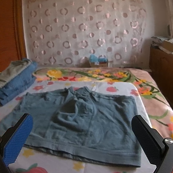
distance from camera to the sheet seen at (66, 171)? Report lengths in m. Answer in JSON.
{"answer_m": 0.20}
Is it pixel (44, 32) or pixel (140, 82) that's farther from the camera? Answer in JSON.
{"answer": "pixel (44, 32)"}
distance from camera to pixel (82, 49)? Report lengths in m. Answer in JSON.
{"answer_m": 2.13}
I'd like to know which is nearer the camera: pixel (89, 2) or pixel (4, 111). Answer in JSON.
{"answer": "pixel (4, 111)"}
i need the depth for pixel (108, 5)
Report lengths in m. Answer in JSON.
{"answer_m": 1.71}
